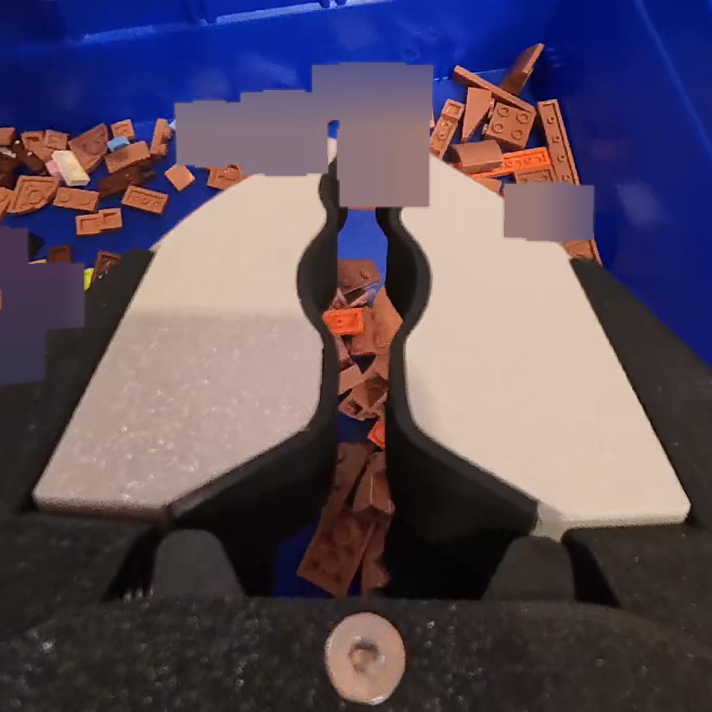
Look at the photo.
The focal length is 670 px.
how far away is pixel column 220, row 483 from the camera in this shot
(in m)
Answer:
I'd estimate 0.071 metres.
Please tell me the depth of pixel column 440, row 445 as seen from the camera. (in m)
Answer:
Roughly 0.074 metres.
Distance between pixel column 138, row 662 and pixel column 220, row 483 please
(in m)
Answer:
Approximately 0.017 metres.
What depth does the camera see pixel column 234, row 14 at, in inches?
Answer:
The camera is 8.2 inches from pixel column 234, row 14.
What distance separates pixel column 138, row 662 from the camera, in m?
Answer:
I'd say 0.057 metres.
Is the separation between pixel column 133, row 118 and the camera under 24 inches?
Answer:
yes
